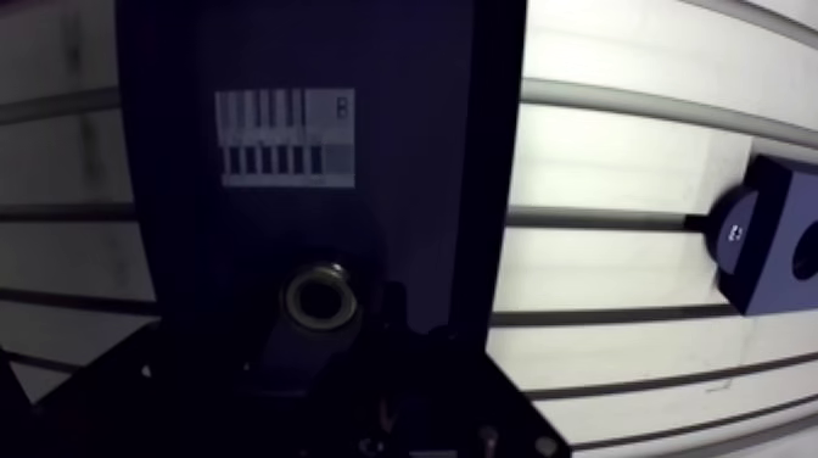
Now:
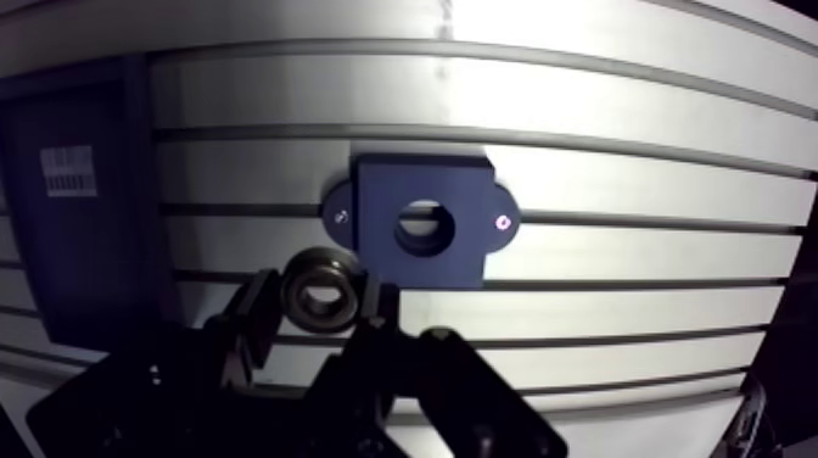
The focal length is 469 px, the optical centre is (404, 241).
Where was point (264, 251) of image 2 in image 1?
[621, 278]
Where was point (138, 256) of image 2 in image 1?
[417, 293]
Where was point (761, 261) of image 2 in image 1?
out of view
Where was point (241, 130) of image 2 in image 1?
[633, 102]
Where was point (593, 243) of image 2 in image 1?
out of view
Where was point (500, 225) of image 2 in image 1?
out of view
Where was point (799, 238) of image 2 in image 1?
out of view
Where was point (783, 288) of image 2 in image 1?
out of view
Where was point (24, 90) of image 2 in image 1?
out of view
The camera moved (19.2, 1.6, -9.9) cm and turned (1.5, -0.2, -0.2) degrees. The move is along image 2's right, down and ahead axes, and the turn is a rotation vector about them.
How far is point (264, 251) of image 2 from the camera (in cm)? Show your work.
Match in image 1: (621, 278)
Lens distortion: too large to triangulate
Depth ≈ 29.7 cm
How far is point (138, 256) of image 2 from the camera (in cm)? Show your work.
Match in image 1: (417, 293)
Lens distortion: too large to triangulate
Depth ≈ 28.9 cm
